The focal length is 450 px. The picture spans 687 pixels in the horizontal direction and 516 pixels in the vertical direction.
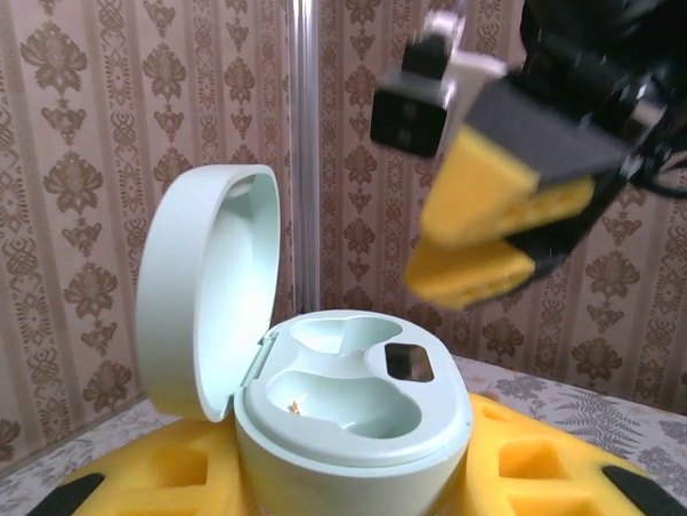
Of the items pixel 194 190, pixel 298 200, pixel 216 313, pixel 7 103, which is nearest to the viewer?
pixel 194 190

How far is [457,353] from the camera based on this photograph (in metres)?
0.80

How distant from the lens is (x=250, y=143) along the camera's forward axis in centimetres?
75.8

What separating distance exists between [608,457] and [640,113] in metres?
0.15

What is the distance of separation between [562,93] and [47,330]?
22.68 inches

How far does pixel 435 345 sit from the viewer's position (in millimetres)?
92

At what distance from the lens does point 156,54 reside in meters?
0.59

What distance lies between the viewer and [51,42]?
1.575ft

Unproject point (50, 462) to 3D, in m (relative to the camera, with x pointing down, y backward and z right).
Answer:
(0.227, -0.487, -0.324)

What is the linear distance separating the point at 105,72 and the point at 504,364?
0.73 meters

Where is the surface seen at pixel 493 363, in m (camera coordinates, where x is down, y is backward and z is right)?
(0.183, -0.768, 0.260)

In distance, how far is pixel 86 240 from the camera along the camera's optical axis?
544mm

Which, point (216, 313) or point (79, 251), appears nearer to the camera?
point (216, 313)

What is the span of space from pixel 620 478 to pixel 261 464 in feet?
0.16

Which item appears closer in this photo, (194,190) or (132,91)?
(194,190)

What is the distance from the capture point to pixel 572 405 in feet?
1.95

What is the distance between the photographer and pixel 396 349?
3.49 inches
